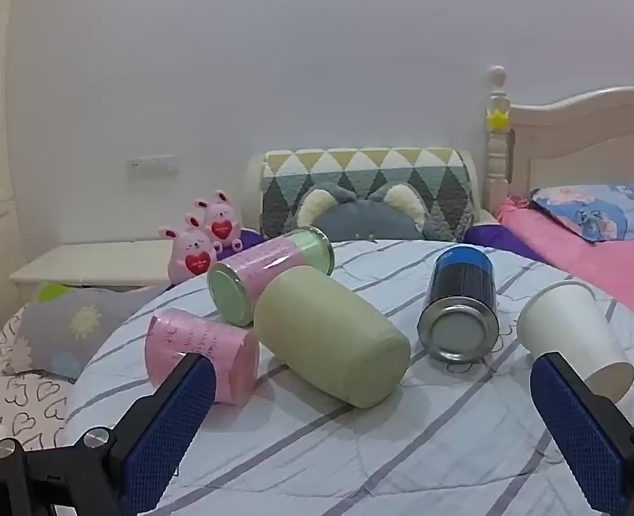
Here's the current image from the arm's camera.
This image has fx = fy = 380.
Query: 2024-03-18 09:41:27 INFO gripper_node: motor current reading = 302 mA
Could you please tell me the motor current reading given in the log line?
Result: 302 mA
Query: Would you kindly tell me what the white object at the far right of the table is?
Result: A white cup
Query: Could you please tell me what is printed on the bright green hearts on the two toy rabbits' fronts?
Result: The hearts on the toy rabbits are red, not bright green.
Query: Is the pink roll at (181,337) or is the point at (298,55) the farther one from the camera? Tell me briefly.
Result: The point at (298,55) is further away.
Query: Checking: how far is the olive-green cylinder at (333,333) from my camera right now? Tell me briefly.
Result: I'd estimate 0.250 m.
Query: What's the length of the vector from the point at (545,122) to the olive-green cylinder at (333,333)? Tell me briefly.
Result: Roughly 1.332 m.
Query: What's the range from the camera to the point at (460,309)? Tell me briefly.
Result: It's about 0.272 m away.
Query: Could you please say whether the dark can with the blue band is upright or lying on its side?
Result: Lying on its side
